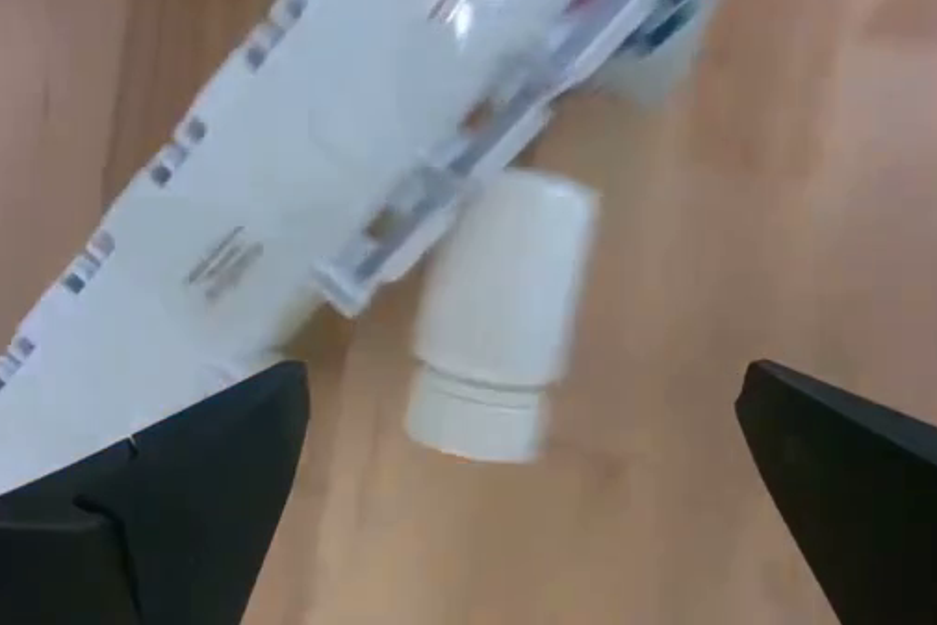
Teleop question: on the wrist feed, do I drive up or down to aim at the long white pill organiser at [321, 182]?
=> up
How far ahead, along the approach direction, is the small white pill bottle from the gripper fingers?
=> approximately 5.7 centimetres
Along the gripper's forward direction, how far do the fingertips have left to the long white pill organiser?
=> approximately 4.6 centimetres
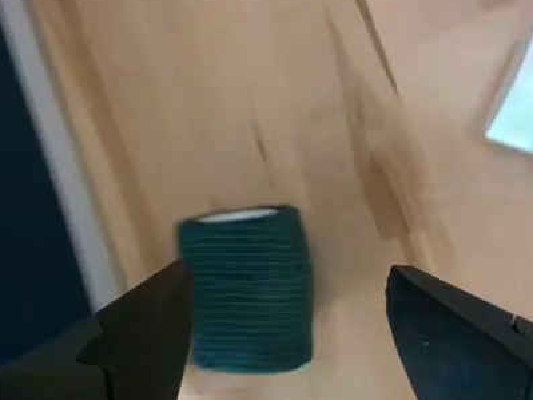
Teleop question: on the wrist feed, do I drive up or down to aim at the dark teal ribbed roll?
=> down
How far ahead, along the approach direction, is the dark teal ribbed roll from the gripper fingers?
=> approximately 3.4 centimetres
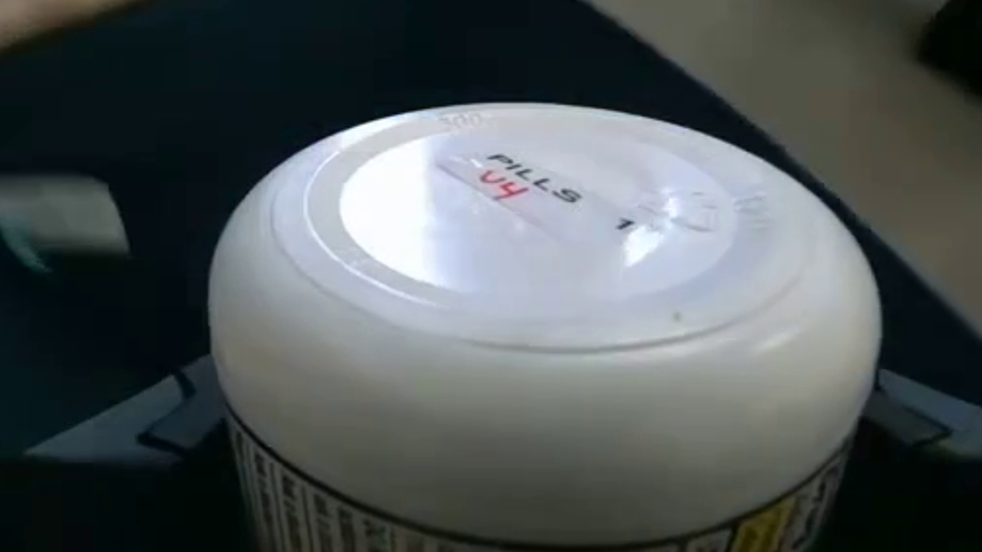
Teleop question: on the wrist feed, do I drive up or down to aim at the lid at [545, 241]?
=> up
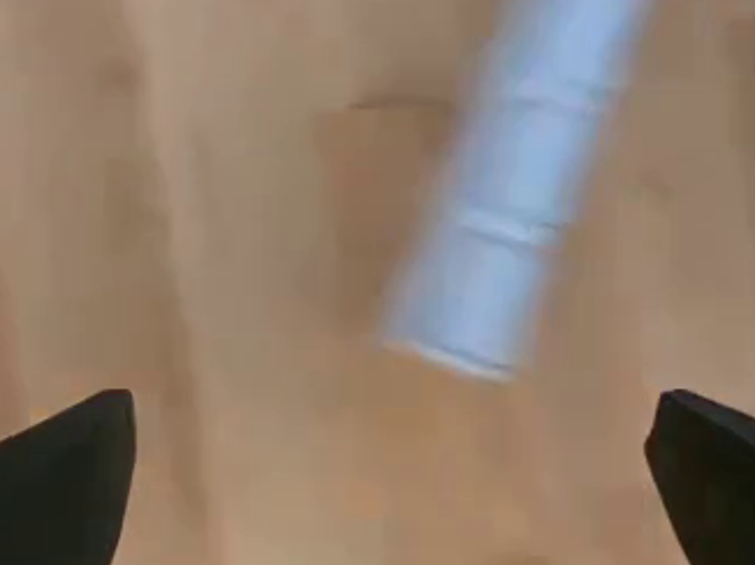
Teleop question: on the wrist feed, do I drive up or down to aim at the organizer at [517, 165]?
=> up
